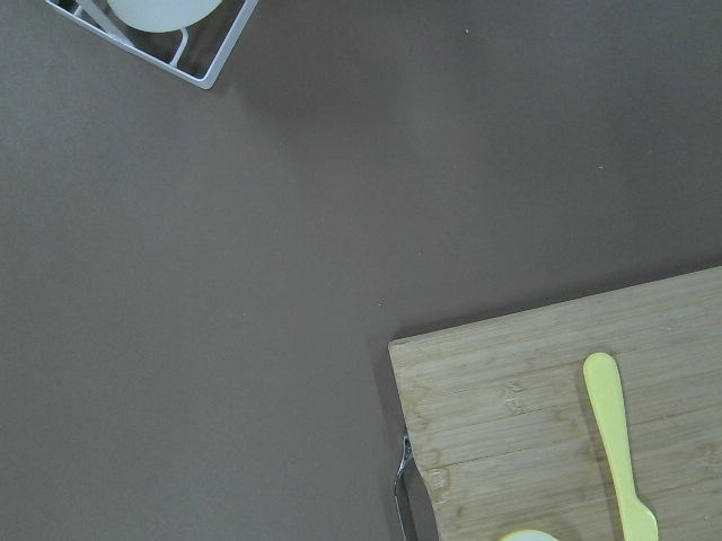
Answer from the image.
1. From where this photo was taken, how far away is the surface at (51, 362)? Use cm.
Approximately 36.0 cm.
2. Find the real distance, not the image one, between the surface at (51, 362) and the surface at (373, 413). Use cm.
It comes to 22.4 cm.
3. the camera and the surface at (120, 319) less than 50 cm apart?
yes
